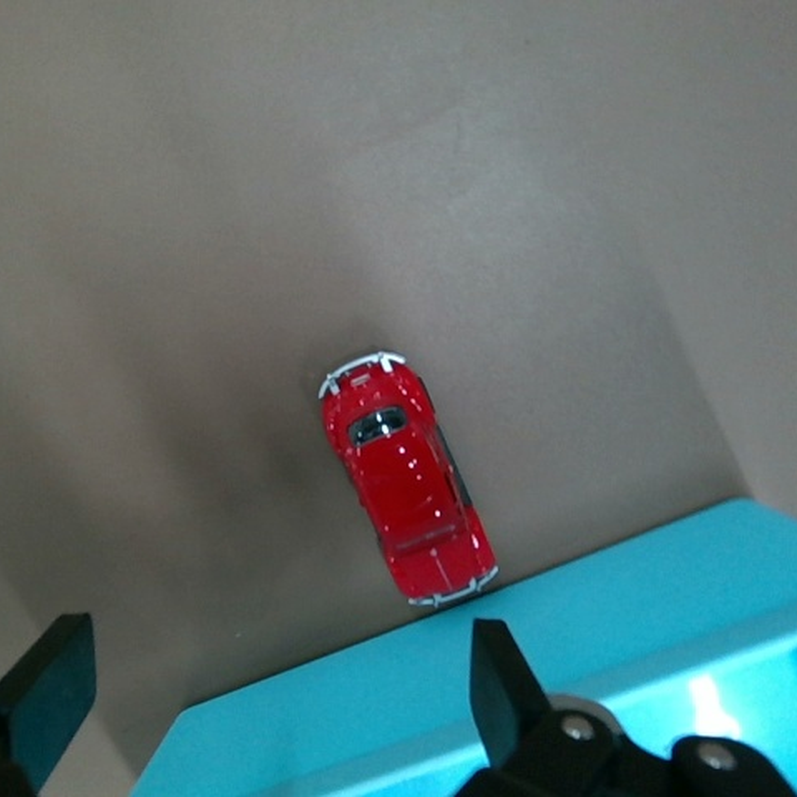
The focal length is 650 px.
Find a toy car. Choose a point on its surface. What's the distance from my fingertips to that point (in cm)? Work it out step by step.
Where the fingertips would meet: at (288, 635), depth ~ 16.4 cm
Toy car: at (381, 422), depth ~ 25.6 cm
Ahead = object depth - fingertip depth = 25.6 - 16.4 = 9.2 cm
Right of the fingertips ~ 3.1 cm
Down from the fingertips ~ -5.1 cm
Straight-line distance = sqrt(ahead**2 + right**2 + down**2) = sqrt(9.2**2 + 3.1**2 + (-5.1)**2) = 11.0 cm
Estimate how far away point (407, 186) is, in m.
0.265
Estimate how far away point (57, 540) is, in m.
0.311
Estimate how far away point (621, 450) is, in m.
0.282
